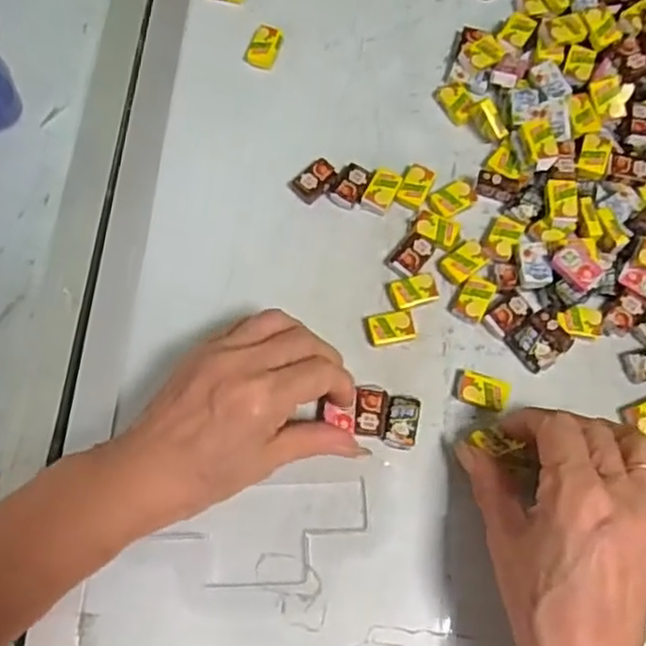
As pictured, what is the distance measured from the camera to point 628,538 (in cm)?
27.5

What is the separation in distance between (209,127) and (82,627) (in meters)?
0.294

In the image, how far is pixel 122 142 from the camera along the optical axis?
1.353 feet

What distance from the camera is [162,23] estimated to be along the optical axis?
43.9 centimetres

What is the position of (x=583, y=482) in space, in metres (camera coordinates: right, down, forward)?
(0.110, 0.067, 0.280)

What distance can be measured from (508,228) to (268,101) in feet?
0.561

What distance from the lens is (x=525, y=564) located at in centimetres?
28.4

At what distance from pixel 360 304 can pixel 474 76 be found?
167 millimetres

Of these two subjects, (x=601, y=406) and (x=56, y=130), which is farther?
(x=56, y=130)

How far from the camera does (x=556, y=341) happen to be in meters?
0.365

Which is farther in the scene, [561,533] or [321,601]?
[321,601]

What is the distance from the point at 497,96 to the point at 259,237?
0.580ft

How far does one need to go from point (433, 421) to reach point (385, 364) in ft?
0.134

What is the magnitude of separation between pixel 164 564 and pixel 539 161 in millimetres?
305

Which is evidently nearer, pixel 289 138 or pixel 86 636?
pixel 86 636

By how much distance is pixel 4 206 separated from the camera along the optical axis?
1.304 feet

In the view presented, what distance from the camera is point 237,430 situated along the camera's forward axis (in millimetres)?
288

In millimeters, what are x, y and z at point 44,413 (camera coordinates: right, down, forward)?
(-153, 50, 359)

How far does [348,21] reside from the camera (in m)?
0.443

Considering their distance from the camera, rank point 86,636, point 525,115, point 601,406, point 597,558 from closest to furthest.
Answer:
point 597,558
point 86,636
point 601,406
point 525,115

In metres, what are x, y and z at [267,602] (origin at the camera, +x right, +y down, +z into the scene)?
(-0.028, 0.141, 0.332)

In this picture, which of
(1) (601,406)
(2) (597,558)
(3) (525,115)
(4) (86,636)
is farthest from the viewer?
(3) (525,115)

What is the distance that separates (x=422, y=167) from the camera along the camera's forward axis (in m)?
0.400
